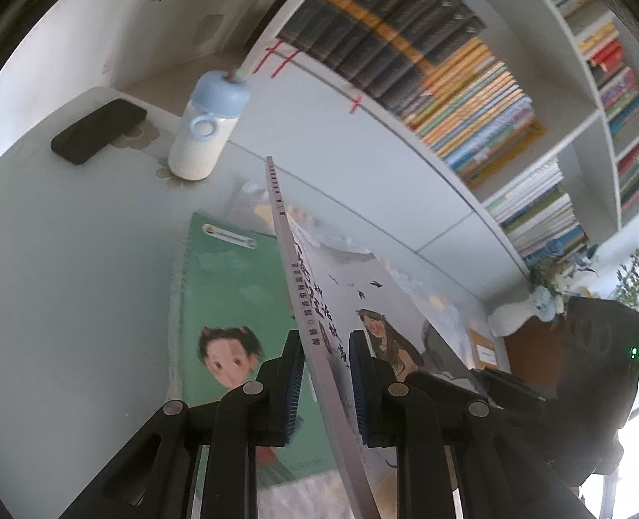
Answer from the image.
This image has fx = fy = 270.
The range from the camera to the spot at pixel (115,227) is 217 millimetres.
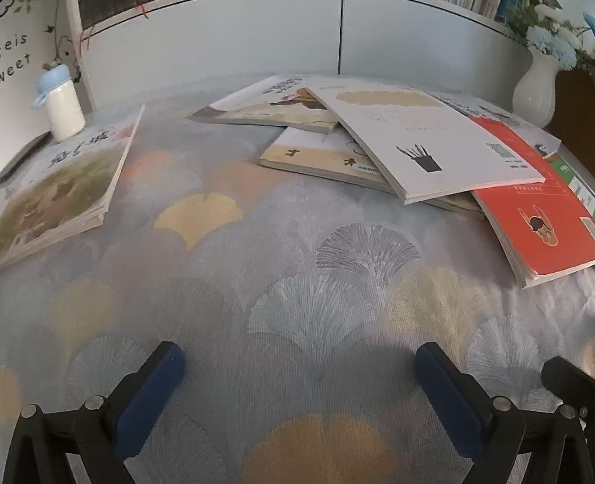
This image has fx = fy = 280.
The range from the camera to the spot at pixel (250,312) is 121 millimetres.
